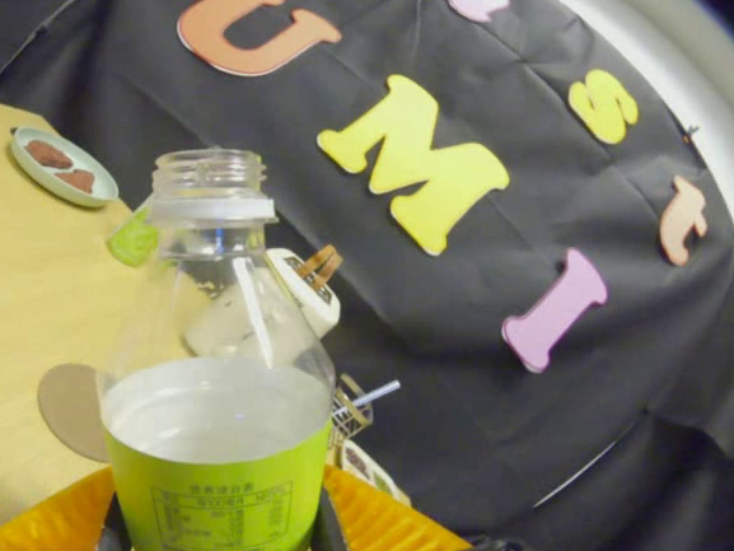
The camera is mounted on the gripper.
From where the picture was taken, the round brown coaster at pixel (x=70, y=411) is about 24 cm away.
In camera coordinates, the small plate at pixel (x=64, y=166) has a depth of 51 cm.
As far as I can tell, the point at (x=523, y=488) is 85 cm from the camera.
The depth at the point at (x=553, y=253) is 86 cm.
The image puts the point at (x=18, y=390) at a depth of 21 cm.
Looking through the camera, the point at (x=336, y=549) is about 9 cm away.
